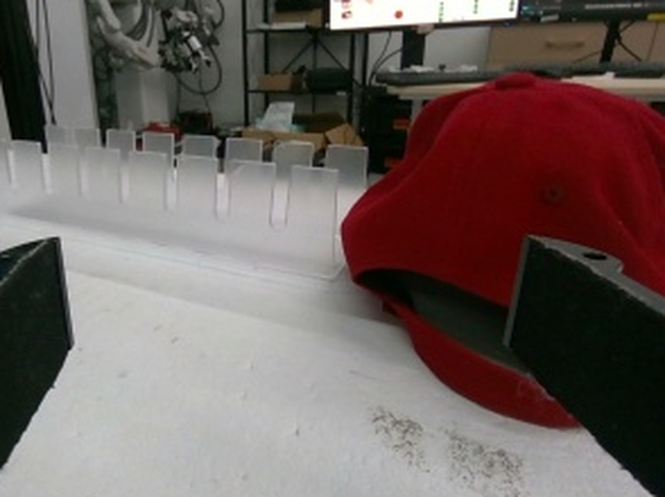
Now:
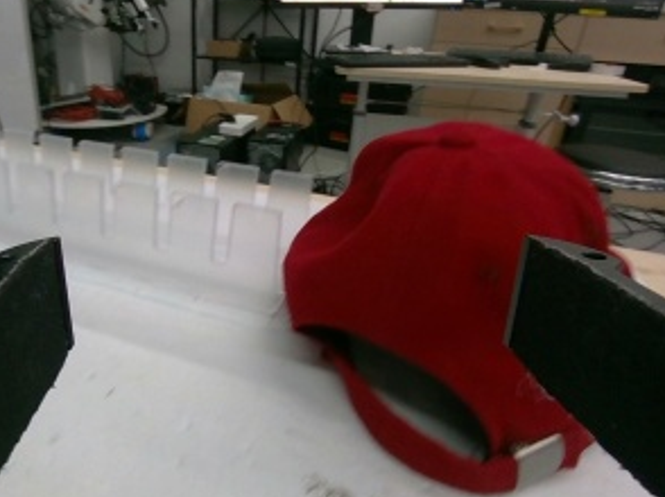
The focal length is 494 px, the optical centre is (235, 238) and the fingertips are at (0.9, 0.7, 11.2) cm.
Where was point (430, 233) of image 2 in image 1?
[490, 160]
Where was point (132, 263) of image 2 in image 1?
[193, 239]
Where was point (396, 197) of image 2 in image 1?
[454, 135]
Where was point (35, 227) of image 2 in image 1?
[103, 209]
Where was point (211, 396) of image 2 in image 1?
[273, 343]
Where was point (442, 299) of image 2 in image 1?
[506, 224]
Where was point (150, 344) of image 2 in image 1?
[212, 303]
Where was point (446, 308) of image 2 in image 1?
[511, 233]
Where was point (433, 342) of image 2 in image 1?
[499, 269]
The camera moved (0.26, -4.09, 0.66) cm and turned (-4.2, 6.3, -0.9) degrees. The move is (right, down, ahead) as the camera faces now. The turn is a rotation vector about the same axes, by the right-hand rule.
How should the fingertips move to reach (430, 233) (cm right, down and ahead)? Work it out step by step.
Same point in image 1: (490, 160)
Lens distortion: small
Corrected for the turn = (490, 160) rotated by (4.2, -6.3, 0.9) degrees = (429, 131)
Shift in y = 131 − 233 = -102 px
Pixels from centre = 131 − 238 = -107 px
Depth = (focal length × move down − pixels from centre × move ahead) / shift = (494 × (-4.09) − (-107) × 0.66) / (-102) = (-2020.46 − (-70.62)) / (-102) = -1949.84 / (-102) = 19.1 cm
Right of the camera = (x − centre x) × depth / focal length = (430 − 235) × 19.1 / 494 = 7.5 cm
Down from the camera = (y − centre y) × depth / focal length = (233 − 238) × 19.1 / 494 = -0.2 cm
From the fingertips = (right, down, depth) − fingertips = (7.5, -0.2, 19.1) − (0.9, 0.7, 11.2) = (6.6, -0.9, 7.9) cm
Between the fingers? no
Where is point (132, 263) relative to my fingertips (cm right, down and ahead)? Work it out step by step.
Same point in image 1: (193, 239)
Lens distortion: small
Corrected for the turn = (193, 239) rotated by (4.2, -6.3, 0.9) degrees = (138, 201)
Shift in y = 201 − 263 = -62 px
Pixels from centre = 201 − 238 = -37 px
Depth = (focal length × move down − pixels from centre × move ahead) / shift = (494 × (-4.09) − (-37) × 0.66) / (-62) = (-2020.46 − (-24.42)) / (-62) = -1996.04 / (-62) = 32.2 cm
Right of the camera = (x − centre x) × depth / focal length = (132 − 235) × 32.2 / 494 = -6.7 cm
Down from the camera = (y − centre y) × depth / focal length = (263 − 238) × 32.2 / 494 = 1.6 cm
From the fingertips = (right, down, depth) − fingertips = (-6.7, 1.6, 32.2) − (0.9, 0.7, 11.2) = (-7.6, 0.9, 21.0) cm
Between the fingers? no
